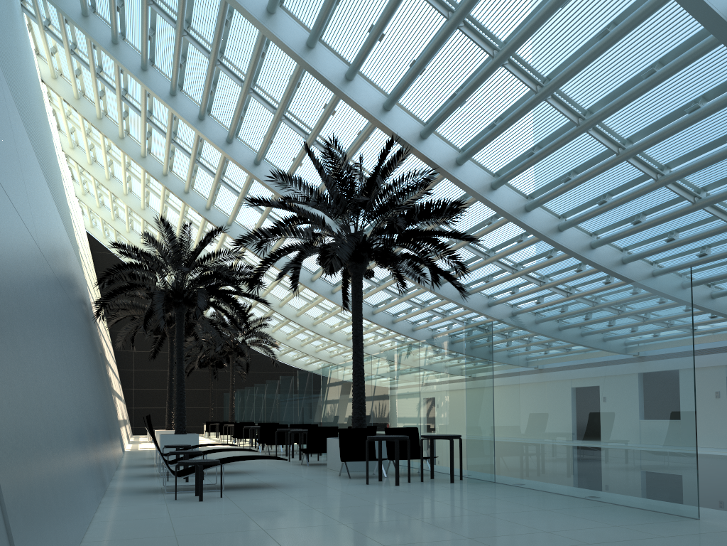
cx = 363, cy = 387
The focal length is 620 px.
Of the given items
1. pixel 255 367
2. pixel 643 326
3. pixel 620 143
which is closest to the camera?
pixel 643 326

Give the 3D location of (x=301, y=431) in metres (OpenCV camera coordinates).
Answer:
(-1.50, 1.04, 14.99)

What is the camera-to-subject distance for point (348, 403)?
17287mm

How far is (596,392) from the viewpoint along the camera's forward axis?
7.88m

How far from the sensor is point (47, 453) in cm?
475

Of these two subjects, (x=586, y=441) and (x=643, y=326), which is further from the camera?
(x=586, y=441)

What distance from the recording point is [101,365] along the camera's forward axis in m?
17.5

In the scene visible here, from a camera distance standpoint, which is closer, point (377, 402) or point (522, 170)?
point (522, 170)

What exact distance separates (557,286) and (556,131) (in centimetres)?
708

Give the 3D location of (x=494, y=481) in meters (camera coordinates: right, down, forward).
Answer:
(2.14, 1.52, 10.10)

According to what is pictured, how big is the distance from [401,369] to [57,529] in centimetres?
892

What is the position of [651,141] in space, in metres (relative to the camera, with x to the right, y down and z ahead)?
(4.88, -4.18, 10.50)

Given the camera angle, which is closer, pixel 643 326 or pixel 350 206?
pixel 643 326

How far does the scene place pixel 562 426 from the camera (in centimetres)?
849

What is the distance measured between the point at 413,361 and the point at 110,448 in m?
6.57

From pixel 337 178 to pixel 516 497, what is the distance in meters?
7.42

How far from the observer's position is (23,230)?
6.44 metres

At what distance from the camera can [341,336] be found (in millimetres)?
31543

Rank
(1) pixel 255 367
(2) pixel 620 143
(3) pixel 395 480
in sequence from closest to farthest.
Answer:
(3) pixel 395 480, (2) pixel 620 143, (1) pixel 255 367

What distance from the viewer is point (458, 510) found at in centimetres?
720

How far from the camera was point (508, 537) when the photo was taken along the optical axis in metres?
5.55

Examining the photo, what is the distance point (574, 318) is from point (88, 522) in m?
6.39

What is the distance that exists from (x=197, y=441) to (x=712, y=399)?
1608 centimetres
